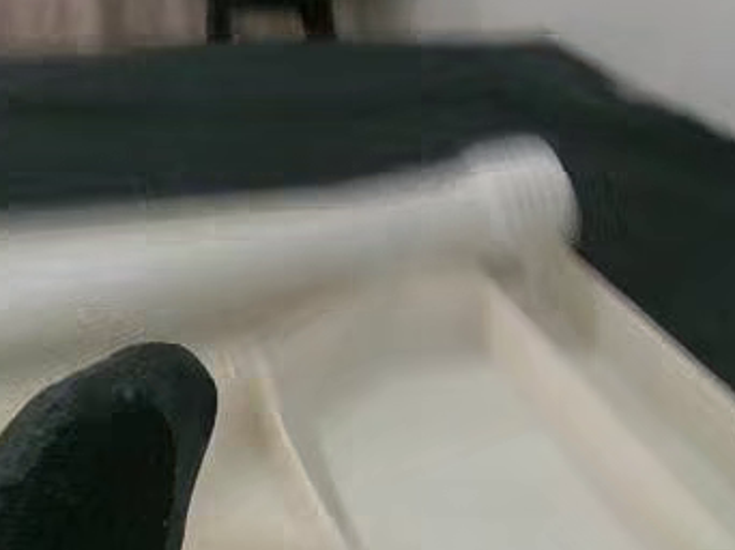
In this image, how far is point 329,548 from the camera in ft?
0.79

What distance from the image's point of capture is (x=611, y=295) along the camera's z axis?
1.147 ft

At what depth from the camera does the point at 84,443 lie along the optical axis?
0.07 meters

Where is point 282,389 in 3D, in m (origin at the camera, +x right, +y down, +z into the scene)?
(-0.029, 0.039, 0.302)

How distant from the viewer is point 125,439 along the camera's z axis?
8.0 centimetres

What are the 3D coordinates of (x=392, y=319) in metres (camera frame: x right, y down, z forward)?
(0.010, 0.018, 0.345)

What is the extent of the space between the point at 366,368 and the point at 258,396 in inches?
1.86

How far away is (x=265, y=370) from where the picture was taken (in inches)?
11.73

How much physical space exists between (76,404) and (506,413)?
0.24 m

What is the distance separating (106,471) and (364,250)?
287mm

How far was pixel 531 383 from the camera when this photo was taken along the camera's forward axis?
12.40 inches

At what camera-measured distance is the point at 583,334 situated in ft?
1.14

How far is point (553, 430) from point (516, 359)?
4.1 centimetres

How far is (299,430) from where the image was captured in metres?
0.28

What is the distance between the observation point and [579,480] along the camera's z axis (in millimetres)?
271

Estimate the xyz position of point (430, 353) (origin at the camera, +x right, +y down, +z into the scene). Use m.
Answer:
(0.024, 0.030, 0.329)
